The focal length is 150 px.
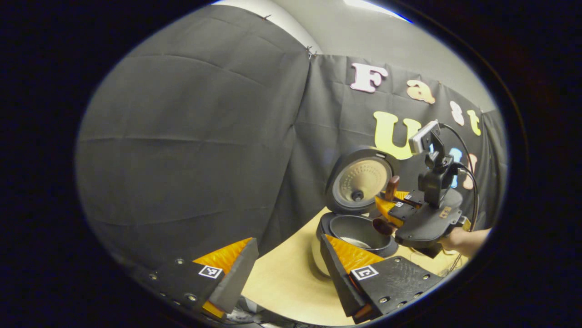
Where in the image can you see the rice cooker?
(359, 232)

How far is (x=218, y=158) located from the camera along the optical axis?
23.86 inches

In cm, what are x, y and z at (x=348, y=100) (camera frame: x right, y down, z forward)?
(40.0, -52.7, 88.1)

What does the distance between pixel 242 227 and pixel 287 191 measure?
1.459 ft

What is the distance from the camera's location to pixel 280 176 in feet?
3.183

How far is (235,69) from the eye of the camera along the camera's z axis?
537mm

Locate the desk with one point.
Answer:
(282, 278)

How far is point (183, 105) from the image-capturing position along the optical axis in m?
0.412

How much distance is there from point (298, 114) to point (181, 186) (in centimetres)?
90.2

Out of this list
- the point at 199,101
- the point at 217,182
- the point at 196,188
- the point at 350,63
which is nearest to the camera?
the point at 199,101

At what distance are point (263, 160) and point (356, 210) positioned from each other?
0.585m

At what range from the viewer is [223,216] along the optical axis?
672 millimetres

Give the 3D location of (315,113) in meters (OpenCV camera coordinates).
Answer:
(0.169, -0.417, 0.955)

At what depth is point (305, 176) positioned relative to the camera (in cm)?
98.9

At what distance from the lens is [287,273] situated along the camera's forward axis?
0.307m

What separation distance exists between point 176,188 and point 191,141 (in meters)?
0.233

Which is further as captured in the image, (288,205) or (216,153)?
(288,205)

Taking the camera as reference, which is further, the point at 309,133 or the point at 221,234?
the point at 309,133

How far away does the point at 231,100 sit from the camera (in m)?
0.589
